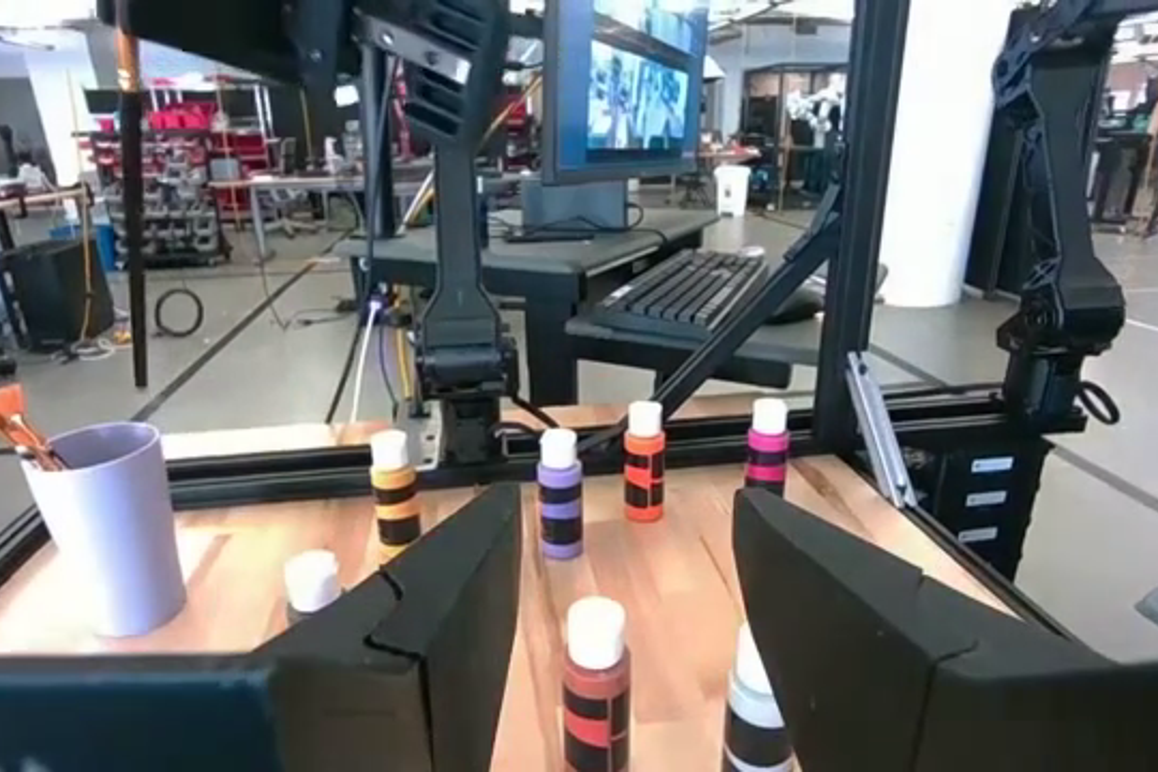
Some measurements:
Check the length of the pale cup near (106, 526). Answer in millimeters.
144mm end to end.
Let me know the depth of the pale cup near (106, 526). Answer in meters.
I'd say 0.438m.
